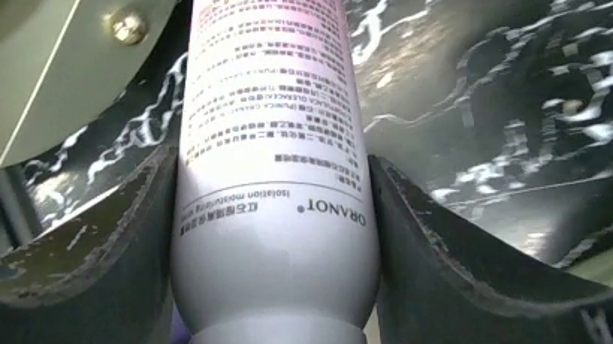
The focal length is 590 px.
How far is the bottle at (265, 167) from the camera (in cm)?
12.7
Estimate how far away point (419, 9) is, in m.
0.314
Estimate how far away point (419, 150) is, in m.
0.312
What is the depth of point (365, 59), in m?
0.329
